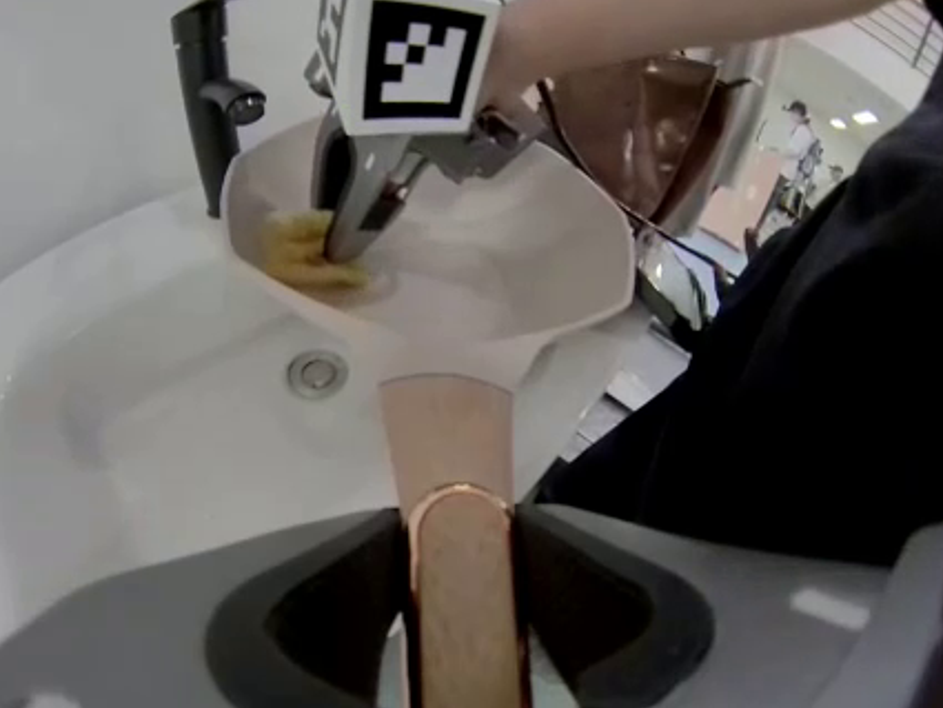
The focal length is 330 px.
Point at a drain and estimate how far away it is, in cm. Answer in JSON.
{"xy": [316, 373], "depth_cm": 29.3}
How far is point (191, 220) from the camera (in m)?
0.259
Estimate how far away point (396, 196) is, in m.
0.197
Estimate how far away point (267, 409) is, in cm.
26.2
